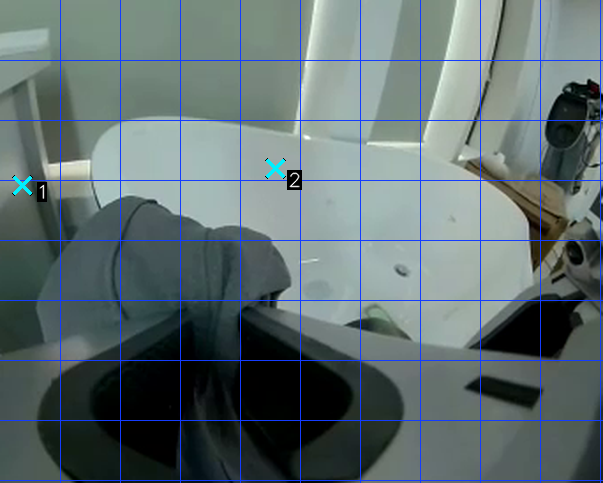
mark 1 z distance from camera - 11.2 inches
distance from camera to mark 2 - 28.7 inches
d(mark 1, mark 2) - 24.3 inches
